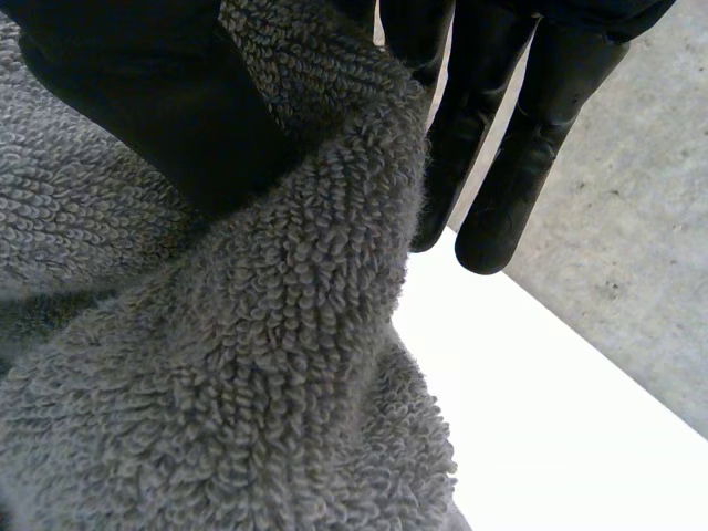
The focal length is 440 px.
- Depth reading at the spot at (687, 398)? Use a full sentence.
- Measured from the camera, the spot at (687, 398) is 51.9 centimeters away.
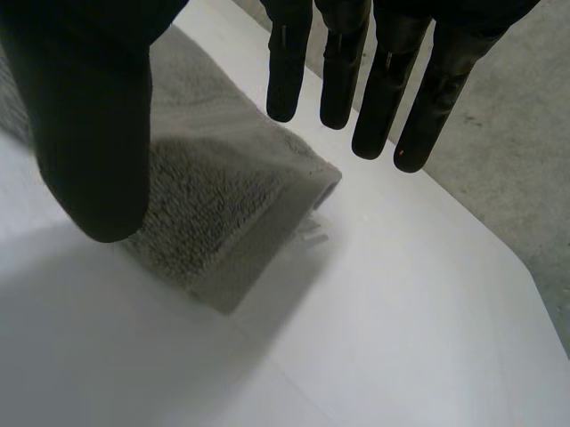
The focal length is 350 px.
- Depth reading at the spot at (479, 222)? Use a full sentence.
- Measured from the camera, the spot at (479, 222) is 58.9 centimeters away.
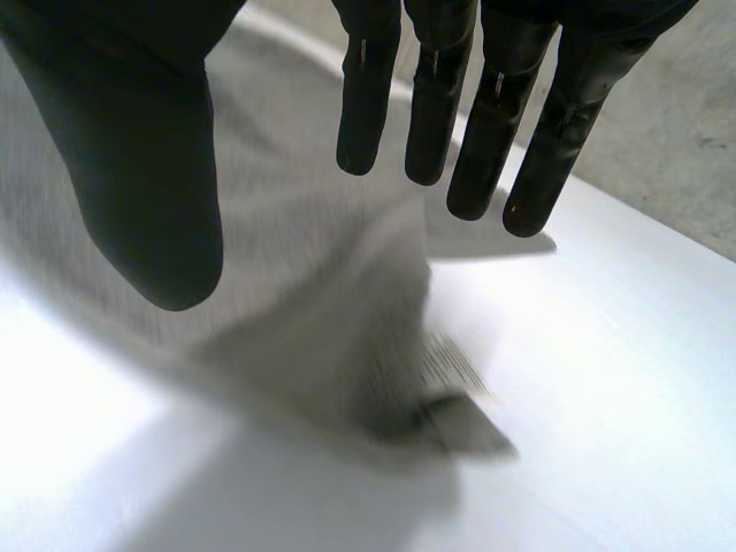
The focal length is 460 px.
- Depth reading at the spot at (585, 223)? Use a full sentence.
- Measured from the camera, the spot at (585, 223) is 50.5 centimeters away.
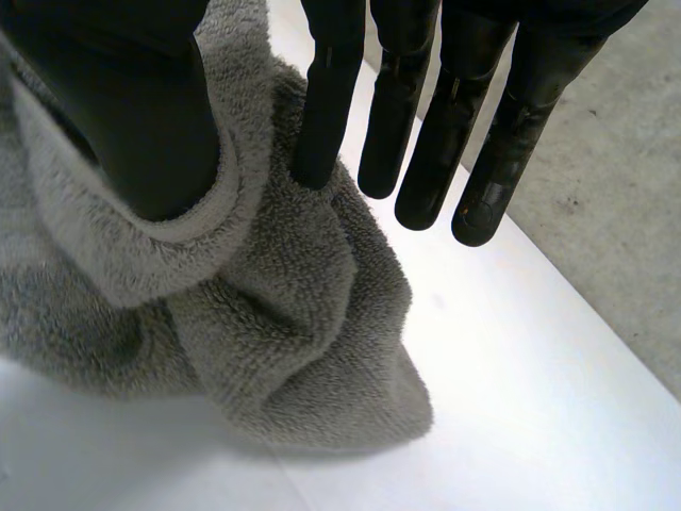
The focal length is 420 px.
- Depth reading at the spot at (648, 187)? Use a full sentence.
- Measured from the camera, the spot at (648, 187) is 52.0 centimeters away.
